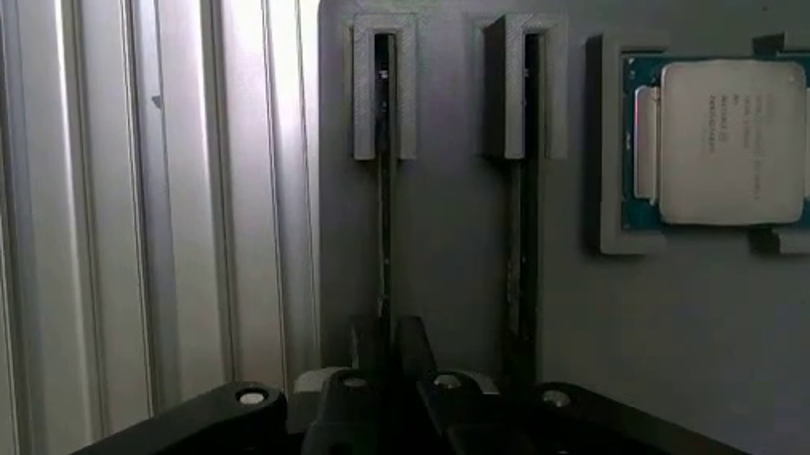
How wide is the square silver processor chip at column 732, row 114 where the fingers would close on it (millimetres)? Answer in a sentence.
I'd put it at 37mm.
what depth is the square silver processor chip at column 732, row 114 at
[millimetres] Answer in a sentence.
The depth is 159mm.
